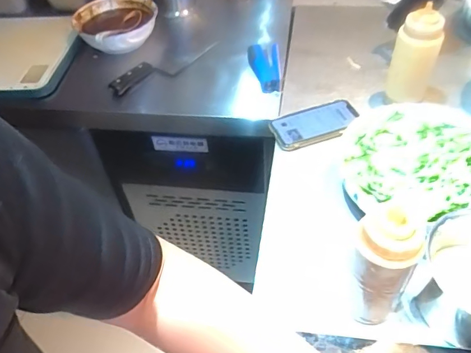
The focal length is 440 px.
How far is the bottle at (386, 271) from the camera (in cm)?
46.7
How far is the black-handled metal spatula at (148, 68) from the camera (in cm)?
89.2
